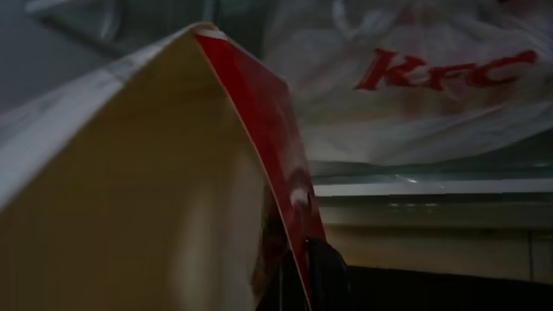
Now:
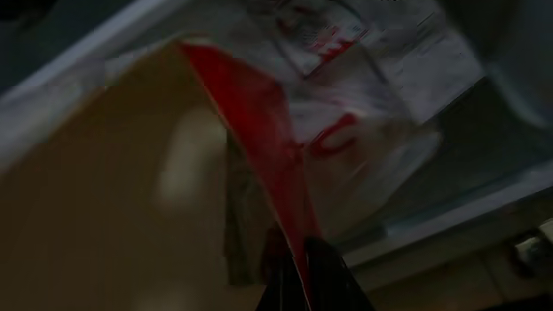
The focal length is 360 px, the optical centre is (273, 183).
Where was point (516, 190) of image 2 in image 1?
out of view
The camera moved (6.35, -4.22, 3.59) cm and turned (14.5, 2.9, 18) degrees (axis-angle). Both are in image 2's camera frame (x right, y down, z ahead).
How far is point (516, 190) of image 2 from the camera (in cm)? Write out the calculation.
Match in image 1: out of view, so can't triangulate
Depth by eye ≈ 25.5 cm
